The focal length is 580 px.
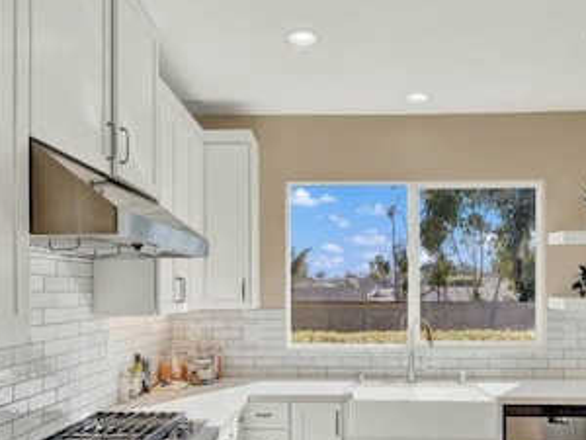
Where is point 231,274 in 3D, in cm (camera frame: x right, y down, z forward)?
(-38, 35, 359)

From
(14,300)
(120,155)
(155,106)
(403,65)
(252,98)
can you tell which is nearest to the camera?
(14,300)

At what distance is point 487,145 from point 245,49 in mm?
1838

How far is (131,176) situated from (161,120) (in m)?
0.60

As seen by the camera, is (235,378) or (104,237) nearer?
(104,237)

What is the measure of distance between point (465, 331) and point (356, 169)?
52.4 inches

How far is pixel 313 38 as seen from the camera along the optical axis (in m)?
2.81

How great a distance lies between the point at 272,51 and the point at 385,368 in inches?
82.9

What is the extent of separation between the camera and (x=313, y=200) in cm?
404

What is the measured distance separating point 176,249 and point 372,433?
5.66 ft

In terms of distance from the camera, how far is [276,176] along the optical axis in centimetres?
399

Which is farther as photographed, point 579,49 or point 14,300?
point 579,49

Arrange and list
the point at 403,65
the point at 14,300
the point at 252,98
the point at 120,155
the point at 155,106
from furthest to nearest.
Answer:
the point at 252,98
the point at 403,65
the point at 155,106
the point at 120,155
the point at 14,300

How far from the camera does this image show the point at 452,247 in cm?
396

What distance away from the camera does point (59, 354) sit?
2.33m

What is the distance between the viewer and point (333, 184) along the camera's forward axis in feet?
13.2

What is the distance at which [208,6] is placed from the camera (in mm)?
2552

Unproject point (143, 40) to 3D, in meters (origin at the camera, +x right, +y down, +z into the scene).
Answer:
(-0.60, -0.71, 2.47)

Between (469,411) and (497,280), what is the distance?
114 cm

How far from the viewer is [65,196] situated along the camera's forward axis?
152 centimetres

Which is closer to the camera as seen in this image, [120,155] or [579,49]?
[120,155]

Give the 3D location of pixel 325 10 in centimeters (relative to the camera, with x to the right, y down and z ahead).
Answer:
(14, -87, 256)

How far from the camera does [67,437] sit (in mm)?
2077
